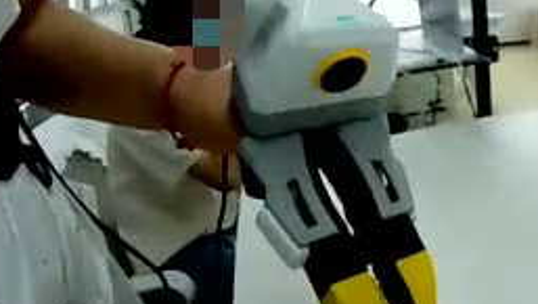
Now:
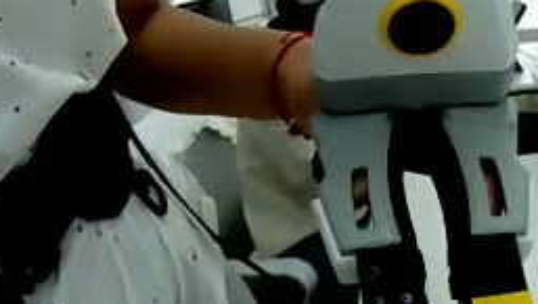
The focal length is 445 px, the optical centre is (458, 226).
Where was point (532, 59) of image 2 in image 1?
hidden
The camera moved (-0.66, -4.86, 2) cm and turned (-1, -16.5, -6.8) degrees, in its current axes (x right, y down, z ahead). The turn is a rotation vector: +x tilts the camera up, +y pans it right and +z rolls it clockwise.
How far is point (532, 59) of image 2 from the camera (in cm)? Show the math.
Same point in image 1: hidden, so can't triangulate
Depth ≈ 82.2 cm
